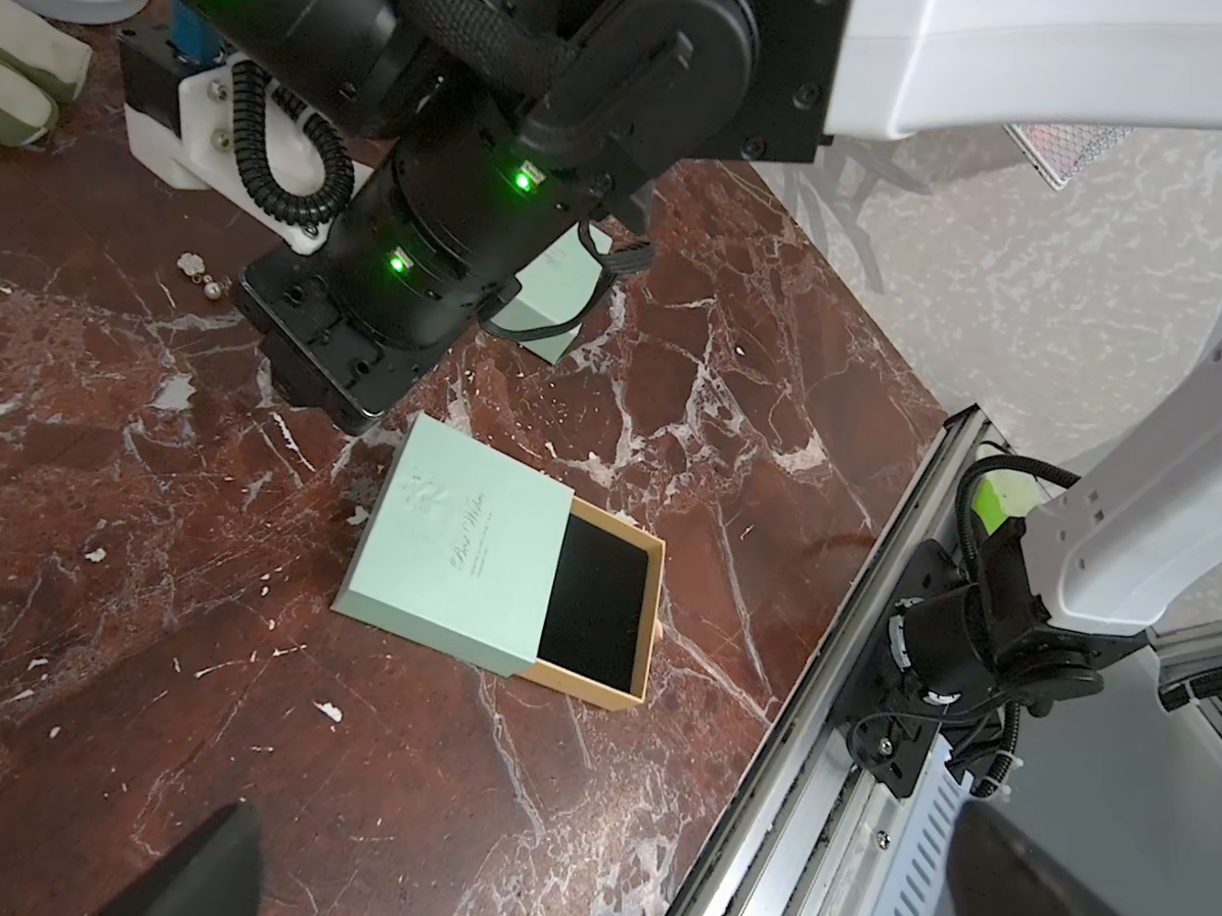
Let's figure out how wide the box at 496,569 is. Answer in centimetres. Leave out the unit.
9.6
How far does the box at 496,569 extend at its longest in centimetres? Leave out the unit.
16.3
